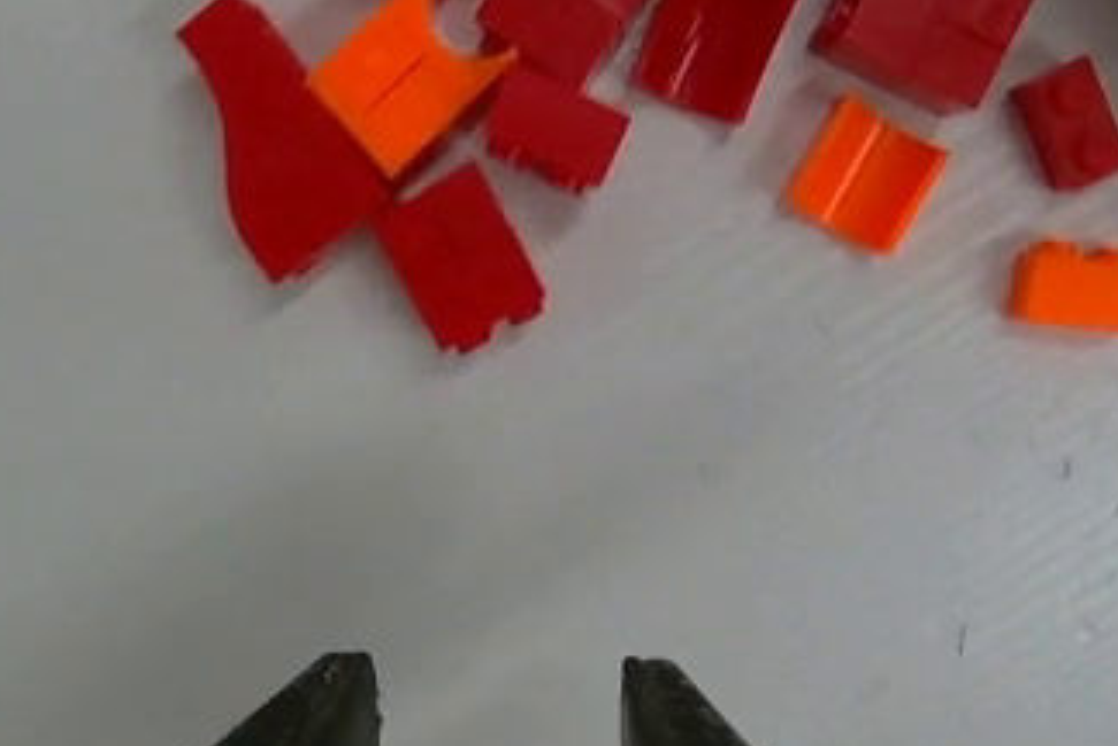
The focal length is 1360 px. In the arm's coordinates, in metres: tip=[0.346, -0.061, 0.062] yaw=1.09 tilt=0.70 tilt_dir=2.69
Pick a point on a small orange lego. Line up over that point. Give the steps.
Small orange lego: pixel (864, 174)
Spot straight below the gripper: (510, 583)
Offset right in the image: about 0.048 m
Offset up in the image: about 0.058 m
Image right, in the arm's axes = (cos(yaw), sin(yaw)) = (cos(1.09), sin(1.09)) = (0.462, 0.887)
Image up, in the arm's axes = (-sin(yaw), cos(yaw)) = (-0.887, 0.462)
Move = offset right * image right + offset up * image up = 0.048 * (0.462, 0.887) + 0.058 * (-0.887, 0.462) = (-0.029, 0.069) m
New position = tip + move = (0.346, -0.061) + (-0.029, 0.069) = (0.317, 0.008) m
Distance to move = sqrt((-0.029)^2 + 0.069^2) = 0.075 m
Lined up before moving (within 0.02 m)? 0.075 >= 0.02, so no
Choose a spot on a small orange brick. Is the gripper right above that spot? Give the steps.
Small orange brick: pixel (1088, 291)
Spot straight below the gripper: (510, 583)
Offset right in the image: about 0.078 m
Offset up in the image: about 0.042 m
Image right, in the arm's axes = (cos(yaw), sin(yaw)) = (cos(1.09), sin(1.09)) = (0.462, 0.887)
Image up, in the arm's axes = (-sin(yaw), cos(yaw)) = (-0.887, 0.462)
Move = offset right * image right + offset up * image up = 0.078 * (0.462, 0.887) + 0.042 * (-0.887, 0.462) = (-0.001, 0.089) m
New position = tip + move = (0.346, -0.061) + (-0.001, 0.089) = (0.345, 0.028) m
Distance to move = sqrt((-0.001)^2 + 0.089^2) = 0.089 m
Lined up (within 0.02 m)? 0.089 >= 0.02, so no
